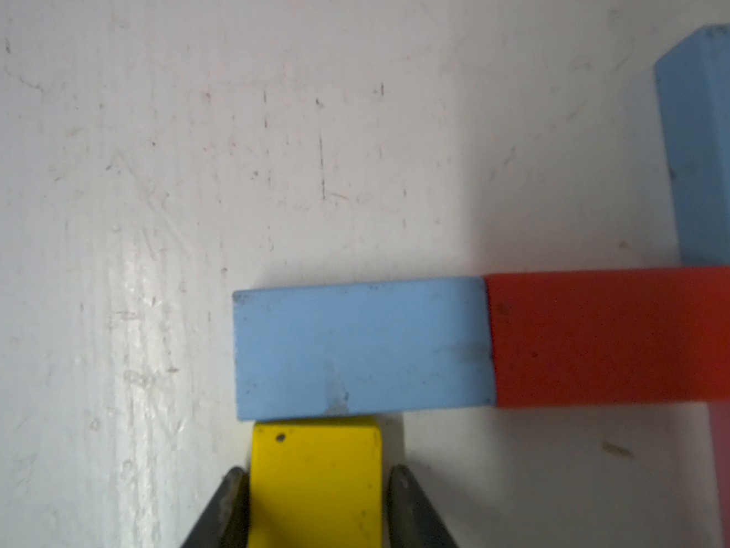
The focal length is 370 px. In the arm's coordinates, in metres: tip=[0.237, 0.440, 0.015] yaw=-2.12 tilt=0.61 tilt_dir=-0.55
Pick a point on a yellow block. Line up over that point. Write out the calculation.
Yellow block: at (316, 511)
Where the gripper would land: (322, 487)
Error right in the picture ≈ -0.002 m
Error up in the picture ≈ -0.001 m
Picture right, in the arm's axes = (cos(yaw), sin(yaw)) = (cos(-2.12), sin(-2.12)) = (-0.522, -0.853)
Picture up, in the arm's axes = (-sin(yaw), cos(yaw)) = (0.853, -0.522)
Move = error right · picture right + error up · picture up = -0.002 · (-0.522, -0.853) + (-0.001) · (0.853, -0.522) = (0.000, 0.002) m
Target = tip + move = (0.237, 0.440) + (0.000, 0.002) = (0.237, 0.442) m
Length of the move = √(0.000² + 0.002²) = 0.002 m
Lined up to begin with (within 0.02 m)? 0.002 < 0.02, so yes
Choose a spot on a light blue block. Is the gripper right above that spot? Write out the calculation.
Light blue block: at (361, 349)
Where the gripper would land: (322, 487)
Error right in the picture ≈ 0.009 m
Error up in the picture ≈ 0.034 m
Picture right, in the arm's axes = (cos(yaw), sin(yaw)) = (cos(-2.12), sin(-2.12)) = (-0.522, -0.853)
Picture up, in the arm's axes = (-sin(yaw), cos(yaw)) = (0.853, -0.522)
Move = error right · picture right + error up · picture up = 0.009 · (-0.522, -0.853) + 0.034 · (0.853, -0.522) = (0.024, -0.025) m
Target = tip + move = (0.237, 0.440) + (0.024, -0.025) = (0.261, 0.415) m
Length of the move = √(0.024² + (-0.025)²) = 0.035 m
Lined up (within 0.02 m)? 0.035 ≥ 0.02, so no
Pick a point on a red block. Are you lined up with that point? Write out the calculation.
Red block: at (619, 337)
Where the gripper would land: (322, 487)
Error right in the picture ≈ 0.071 m
Error up in the picture ≈ 0.036 m
Picture right, in the arm's axes = (cos(yaw), sin(yaw)) = (cos(-2.12), sin(-2.12)) = (-0.522, -0.853)
Picture up, in the arm's axes = (-sin(yaw), cos(yaw)) = (0.853, -0.522)
Move = error right · picture right + error up · picture up = 0.071 · (-0.522, -0.853) + 0.036 · (0.853, -0.522) = (-0.006, -0.079) m
Target = tip + move = (0.237, 0.440) + (-0.006, -0.079) = (0.231, 0.361) m
Length of the move = √((-0.006)² + (-0.079)²) = 0.079 m
Lined up (within 0.02 m)? 0.079 ≥ 0.02, so no
